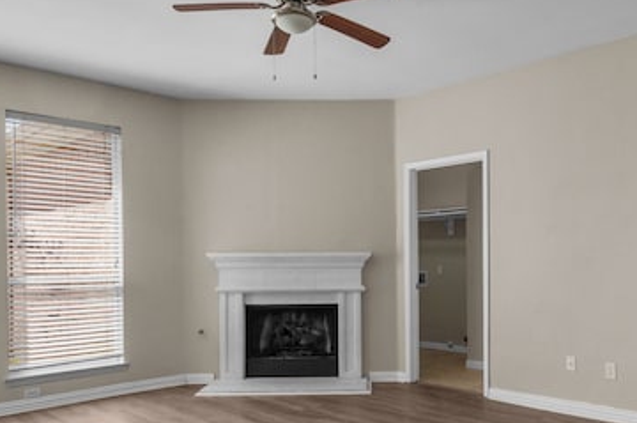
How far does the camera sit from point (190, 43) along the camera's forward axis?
457 centimetres

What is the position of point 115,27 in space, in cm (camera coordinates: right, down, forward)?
(-137, -125, 430)

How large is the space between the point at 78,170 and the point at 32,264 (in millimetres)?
907

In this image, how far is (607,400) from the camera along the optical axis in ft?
14.0

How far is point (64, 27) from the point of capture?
14.2ft

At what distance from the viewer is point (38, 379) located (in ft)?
16.8

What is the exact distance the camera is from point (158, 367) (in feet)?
19.3

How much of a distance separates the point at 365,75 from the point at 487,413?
2973 mm

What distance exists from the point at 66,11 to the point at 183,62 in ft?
3.64

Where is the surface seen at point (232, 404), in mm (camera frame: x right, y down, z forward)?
(-715, 1627, 5093)

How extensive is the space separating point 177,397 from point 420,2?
3.85 meters

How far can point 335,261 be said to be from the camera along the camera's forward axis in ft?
19.1

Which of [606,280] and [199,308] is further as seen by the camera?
[199,308]

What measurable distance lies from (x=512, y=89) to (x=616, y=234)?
1519 millimetres

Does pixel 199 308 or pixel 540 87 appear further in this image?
pixel 199 308

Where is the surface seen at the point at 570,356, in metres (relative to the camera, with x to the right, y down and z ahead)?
(1.95, 1.12, 4.52)

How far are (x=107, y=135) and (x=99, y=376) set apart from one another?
218 centimetres

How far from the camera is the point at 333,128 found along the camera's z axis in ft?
20.0

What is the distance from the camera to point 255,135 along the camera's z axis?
241 inches

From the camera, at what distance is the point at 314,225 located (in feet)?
19.9
